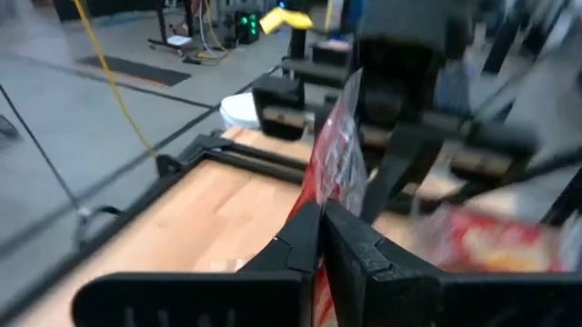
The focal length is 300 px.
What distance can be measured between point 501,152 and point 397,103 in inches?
2.67

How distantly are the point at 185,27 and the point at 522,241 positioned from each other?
4.98 metres

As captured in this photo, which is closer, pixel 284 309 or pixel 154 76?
pixel 284 309

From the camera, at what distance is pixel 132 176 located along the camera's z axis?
2063 mm

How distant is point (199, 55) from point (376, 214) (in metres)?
4.54

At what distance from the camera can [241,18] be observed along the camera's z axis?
4.55 m

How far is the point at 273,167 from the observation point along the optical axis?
0.69 meters

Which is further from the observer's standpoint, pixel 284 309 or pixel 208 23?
pixel 208 23

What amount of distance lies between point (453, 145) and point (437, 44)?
6.5 centimetres

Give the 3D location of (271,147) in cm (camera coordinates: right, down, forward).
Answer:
(-5.7, -4.9, 77.0)

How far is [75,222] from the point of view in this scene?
1731 millimetres

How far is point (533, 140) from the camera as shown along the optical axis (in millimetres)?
167

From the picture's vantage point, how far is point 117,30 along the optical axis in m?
5.15

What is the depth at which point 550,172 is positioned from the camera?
1.531ft

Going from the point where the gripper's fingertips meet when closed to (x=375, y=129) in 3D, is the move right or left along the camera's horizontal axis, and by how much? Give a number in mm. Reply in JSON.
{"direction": "right", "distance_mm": 46}

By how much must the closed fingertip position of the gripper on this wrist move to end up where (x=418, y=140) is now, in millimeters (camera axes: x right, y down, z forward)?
(63, -34, 61)

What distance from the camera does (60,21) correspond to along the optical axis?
484.5cm

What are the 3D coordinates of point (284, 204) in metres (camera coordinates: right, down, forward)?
(-0.019, 0.080, 0.611)

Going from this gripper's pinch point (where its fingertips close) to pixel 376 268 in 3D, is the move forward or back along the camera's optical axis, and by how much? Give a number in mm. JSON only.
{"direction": "back", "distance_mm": 48}

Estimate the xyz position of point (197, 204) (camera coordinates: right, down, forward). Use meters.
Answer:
(-0.195, 0.078, 0.600)

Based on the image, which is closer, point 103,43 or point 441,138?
point 441,138

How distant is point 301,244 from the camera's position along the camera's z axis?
0.07 metres

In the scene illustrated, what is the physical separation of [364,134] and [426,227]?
0.37 metres

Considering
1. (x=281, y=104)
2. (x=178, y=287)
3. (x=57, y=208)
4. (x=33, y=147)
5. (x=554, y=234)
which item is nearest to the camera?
(x=178, y=287)

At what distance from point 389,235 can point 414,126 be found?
0.42 meters

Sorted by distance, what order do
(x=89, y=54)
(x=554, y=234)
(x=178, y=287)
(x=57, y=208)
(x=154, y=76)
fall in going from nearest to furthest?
(x=178, y=287), (x=554, y=234), (x=57, y=208), (x=154, y=76), (x=89, y=54)

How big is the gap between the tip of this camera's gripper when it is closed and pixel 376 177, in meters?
0.07
